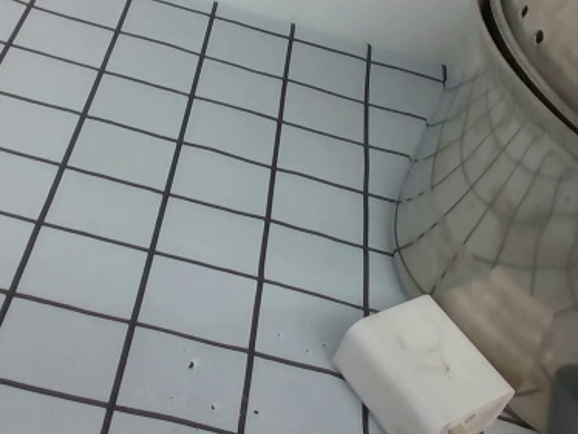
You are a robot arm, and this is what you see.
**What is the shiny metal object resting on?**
It is resting on a white surface marked with a black grid.

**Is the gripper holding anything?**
No, nothing can be seen held in a gripper.

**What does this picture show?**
A white, block-shaped object with rounded edges lies on a white surface with a black grid, beside a shiny, curved metal object that reflects the grid lines.

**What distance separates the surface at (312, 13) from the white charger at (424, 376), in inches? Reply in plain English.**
In the real scene, the surface at (312, 13) and the white charger at (424, 376) are separated by 12.4 inches, point to point.

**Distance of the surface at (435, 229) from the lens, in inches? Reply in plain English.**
The z-distance from the camera to the surface at (435, 229) is 18.2 inches.

